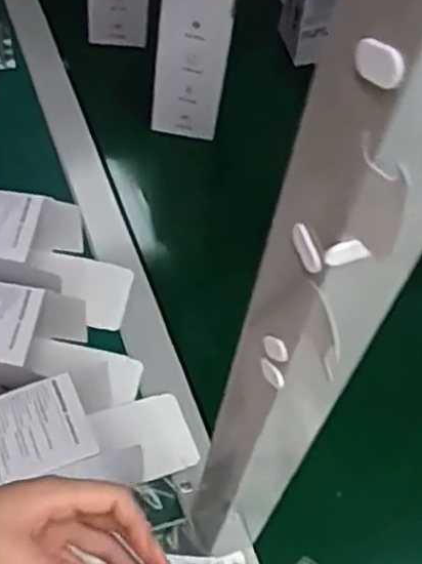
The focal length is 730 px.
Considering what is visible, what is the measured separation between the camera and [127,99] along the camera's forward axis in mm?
809

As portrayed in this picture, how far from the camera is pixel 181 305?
3.372 ft

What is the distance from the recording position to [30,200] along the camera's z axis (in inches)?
25.01

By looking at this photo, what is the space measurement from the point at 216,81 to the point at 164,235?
25.6cm

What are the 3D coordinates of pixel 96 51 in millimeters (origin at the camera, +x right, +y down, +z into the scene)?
(-143, -286, 908)

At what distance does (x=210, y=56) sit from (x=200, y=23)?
0.043 metres

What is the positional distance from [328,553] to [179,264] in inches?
16.79

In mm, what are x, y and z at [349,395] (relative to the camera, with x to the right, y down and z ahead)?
(167, 138, 899)

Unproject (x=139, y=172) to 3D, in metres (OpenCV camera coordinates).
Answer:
(-0.089, -0.134, 0.897)

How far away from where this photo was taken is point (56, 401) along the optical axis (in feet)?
1.774

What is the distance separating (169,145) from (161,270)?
0.201m

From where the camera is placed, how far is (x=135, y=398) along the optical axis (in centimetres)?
62.4

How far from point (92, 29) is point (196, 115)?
204mm

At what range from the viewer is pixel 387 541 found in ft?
3.027

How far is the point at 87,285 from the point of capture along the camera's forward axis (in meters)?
0.714

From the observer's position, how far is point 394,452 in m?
0.902

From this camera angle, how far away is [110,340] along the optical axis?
672 millimetres

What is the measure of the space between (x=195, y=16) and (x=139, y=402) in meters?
0.362
